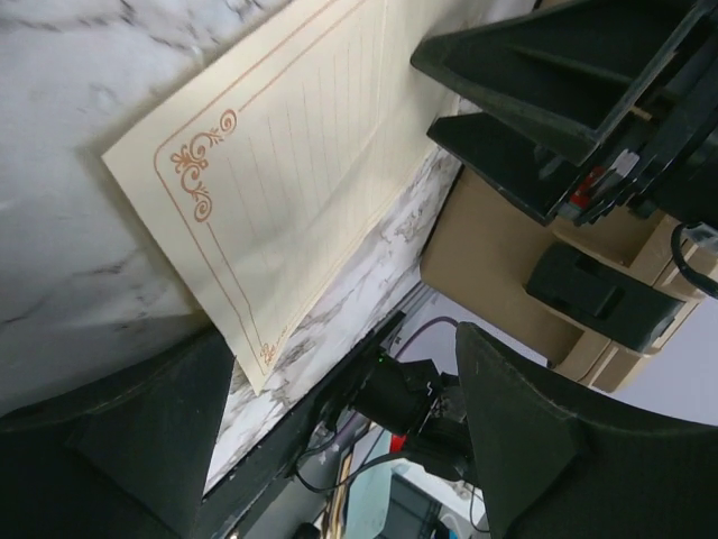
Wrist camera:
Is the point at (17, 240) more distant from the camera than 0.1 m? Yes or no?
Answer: no
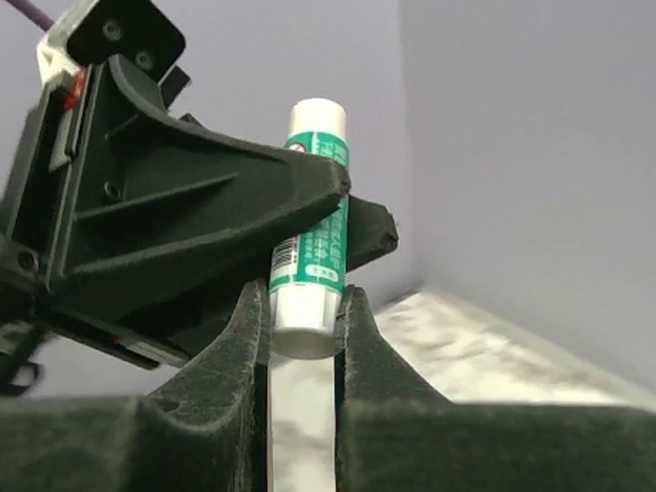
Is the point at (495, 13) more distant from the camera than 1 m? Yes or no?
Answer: no
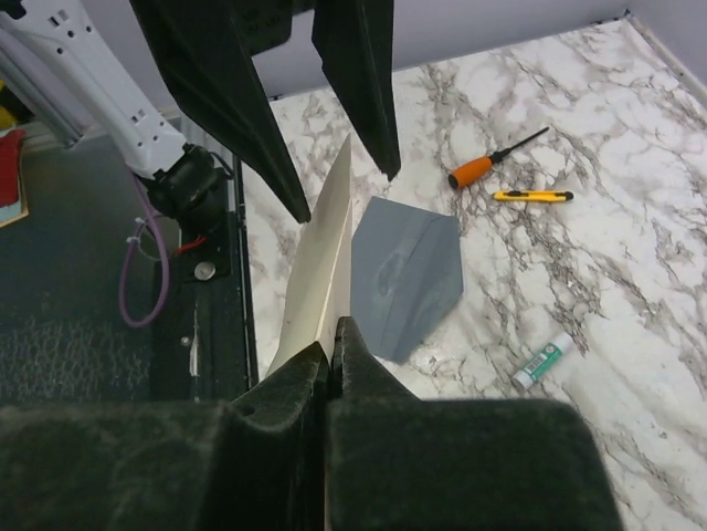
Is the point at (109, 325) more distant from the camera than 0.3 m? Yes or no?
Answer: yes
